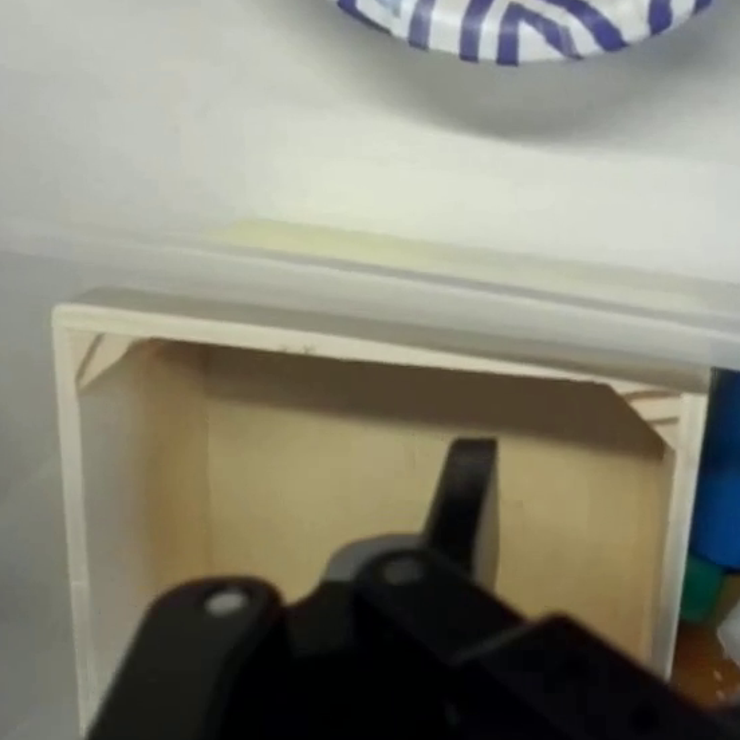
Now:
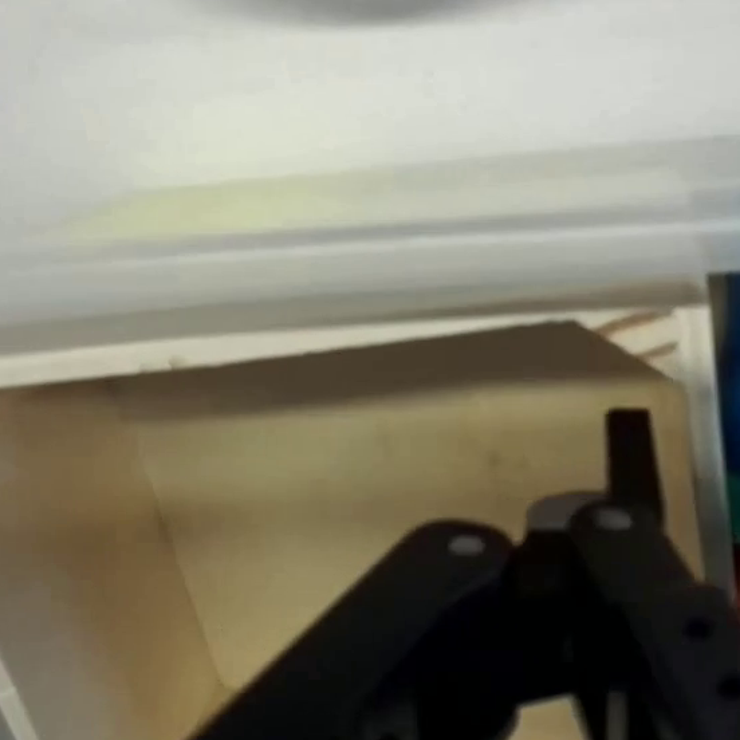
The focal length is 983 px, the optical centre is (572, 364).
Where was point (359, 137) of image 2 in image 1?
[449, 217]
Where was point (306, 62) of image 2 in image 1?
[424, 151]
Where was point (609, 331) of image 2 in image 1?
[631, 399]
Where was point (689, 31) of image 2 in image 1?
[725, 198]
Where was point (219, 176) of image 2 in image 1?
[328, 221]
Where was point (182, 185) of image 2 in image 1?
[297, 222]
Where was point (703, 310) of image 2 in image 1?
[702, 398]
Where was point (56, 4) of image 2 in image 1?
[243, 64]
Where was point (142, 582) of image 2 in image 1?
[186, 531]
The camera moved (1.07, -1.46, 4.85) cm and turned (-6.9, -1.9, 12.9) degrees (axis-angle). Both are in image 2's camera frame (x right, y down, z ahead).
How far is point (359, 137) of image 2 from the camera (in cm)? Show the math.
In image 1: (449, 217)
Lens distortion: small
Corrected for the turn = (449, 217) rotated by (6.9, 1.9, -12.9) degrees = (436, 124)
Disparity in x = 436 − 359 = 77 px
Pixels from centre = 436 − 572 = -136 px
Depth = (focal length × move right − pixels from centre × move ahead) ÷ disparity = (983 × 1.07 − (-136) × 4.85) ÷ 77 = (1051.81 − (-659.6)) ÷ 77 = 1711.41 ÷ 77 = 22.2 cm
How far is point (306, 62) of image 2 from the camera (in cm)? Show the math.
In image 1: (424, 151)
Lens distortion: small
Corrected for the turn = (424, 151) rotated by (6.9, 1.9, -12.9) degrees = (394, 62)
Disparity in x = 394 − 306 = 88 px
Pixels from centre = 394 − 572 = -178 px
Depth = (focal length × move right − pixels from centre × move ahead) ÷ disparity = (983 × 1.07 − (-178) × 4.85) ÷ 88 = (1051.81 − (-863.3)) ÷ 88 = 1915.11 ÷ 88 = 21.8 cm
